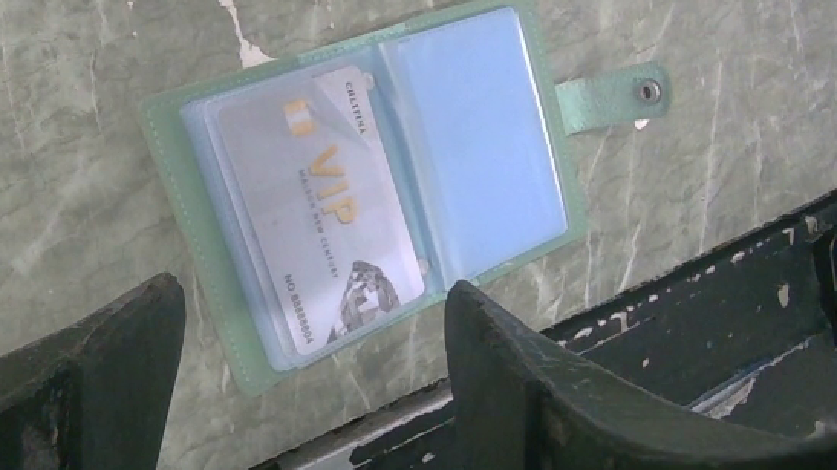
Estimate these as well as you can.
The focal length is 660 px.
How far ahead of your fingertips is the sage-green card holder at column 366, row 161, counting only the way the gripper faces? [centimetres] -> 7.7 cm from the fingertips.
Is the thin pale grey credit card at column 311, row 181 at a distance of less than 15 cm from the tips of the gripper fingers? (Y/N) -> Y
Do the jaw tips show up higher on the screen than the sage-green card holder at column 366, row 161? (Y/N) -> N.
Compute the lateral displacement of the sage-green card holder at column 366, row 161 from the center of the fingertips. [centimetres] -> From here, 1.5 cm to the right.
